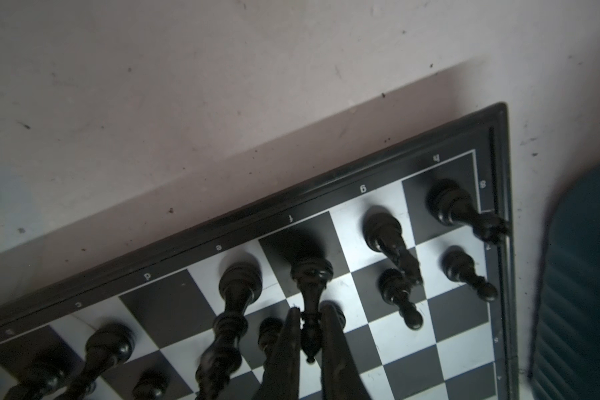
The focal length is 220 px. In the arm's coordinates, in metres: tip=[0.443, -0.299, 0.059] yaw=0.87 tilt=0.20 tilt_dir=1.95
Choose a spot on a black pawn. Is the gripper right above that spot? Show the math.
Black pawn: at (458, 265)
Spot straight below the gripper: (310, 322)
Error right in the image ≈ 0.079 m
Error up in the image ≈ 0.009 m
Image right, in the arm's axes = (cos(yaw), sin(yaw)) = (cos(0.87), sin(0.87)) = (0.645, 0.764)
Image up, in the arm's axes = (-sin(yaw), cos(yaw)) = (-0.764, 0.645)
Move = error right × image right + error up × image up = 0.079 × (0.645, 0.764) + 0.009 × (-0.764, 0.645) = (0.044, 0.066) m
Target = tip + move = (0.443, -0.299) + (0.044, 0.066) = (0.487, -0.233) m
Distance to move = √(0.044² + 0.066²) = 0.079 m
Lined up (within 0.02 m)? 0.079 ≥ 0.02, so no
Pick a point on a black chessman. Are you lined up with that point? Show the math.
Black chessman: at (241, 281)
Spot straight below the gripper: (310, 322)
Error right in the image ≈ -0.030 m
Error up in the image ≈ 0.012 m
Image right, in the arm's axes = (cos(yaw), sin(yaw)) = (cos(0.87), sin(0.87)) = (0.645, 0.764)
Image up, in the arm's axes = (-sin(yaw), cos(yaw)) = (-0.764, 0.645)
Move = error right × image right + error up × image up = -0.030 × (0.645, 0.764) + 0.012 × (-0.764, 0.645) = (-0.029, -0.015) m
Target = tip + move = (0.443, -0.299) + (-0.029, -0.015) = (0.414, -0.314) m
Distance to move = √((-0.029)² + (-0.015)²) = 0.033 m
Lined up (within 0.02 m)? 0.033 ≥ 0.02, so no
